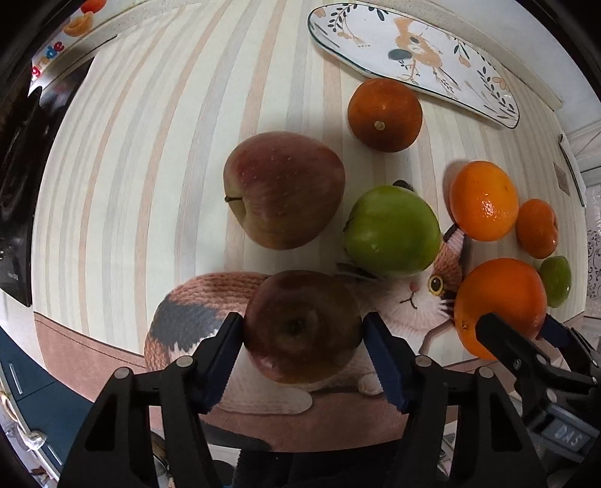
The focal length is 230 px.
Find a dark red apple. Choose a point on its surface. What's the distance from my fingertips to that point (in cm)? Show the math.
Where the fingertips would meet: at (301, 314), depth ≈ 13.1 cm
Dark red apple: at (301, 319), depth ≈ 9.9 cm
Forward = object depth − fingertip depth = 9.9 − 13.1 = -3.2 cm
Right of the fingertips ≈ 0.0 cm
Down from the fingertips ≈ -0.6 cm
Distance = √(forward² + right² + down²) = √((-3.2)² + 0.0² + (-0.6)²) = 3.3 cm
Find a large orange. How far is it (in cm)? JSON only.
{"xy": [493, 295], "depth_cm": 10.8}
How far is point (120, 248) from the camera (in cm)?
14.5
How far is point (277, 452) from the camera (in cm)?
14.5
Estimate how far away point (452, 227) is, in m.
0.161
